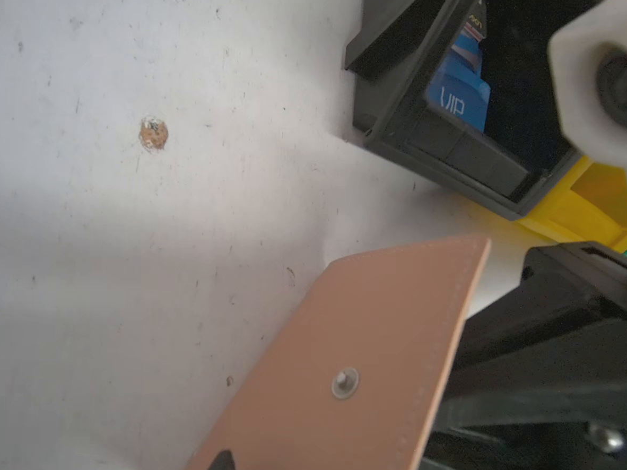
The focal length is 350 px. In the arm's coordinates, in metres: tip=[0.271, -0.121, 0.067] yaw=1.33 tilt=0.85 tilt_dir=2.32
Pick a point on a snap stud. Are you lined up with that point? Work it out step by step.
Snap stud: at (345, 386)
Spot straight below the gripper: (287, 458)
Gap right in the picture ≈ 0.013 m
Gap up in the picture ≈ 0.017 m
Picture right, in the arm's axes = (cos(yaw), sin(yaw)) = (cos(1.33), sin(1.33)) = (0.238, 0.971)
Picture up, in the arm's axes = (-sin(yaw), cos(yaw)) = (-0.971, 0.238)
Move = gap right × picture right + gap up × picture up = 0.013 × (0.238, 0.971) + 0.017 × (-0.971, 0.238) = (-0.013, 0.017) m
Goal = tip + move = (0.271, -0.121) + (-0.013, 0.017) = (0.258, -0.104) m
Distance to move = √((-0.013)² + 0.017²) = 0.021 m
Lined up (within 0.02 m)? 0.021 ≥ 0.02, so no
